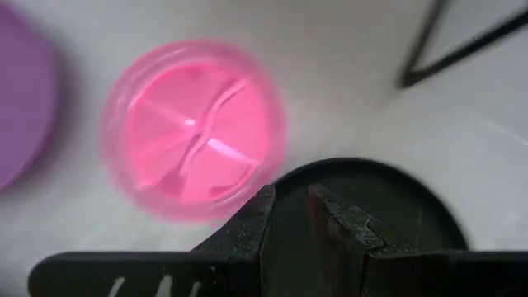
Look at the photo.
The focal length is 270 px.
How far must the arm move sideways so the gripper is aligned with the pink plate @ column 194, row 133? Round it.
Something like 0.08 m to the left.
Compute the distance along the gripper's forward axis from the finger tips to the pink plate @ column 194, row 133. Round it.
About 0.14 m along the axis.
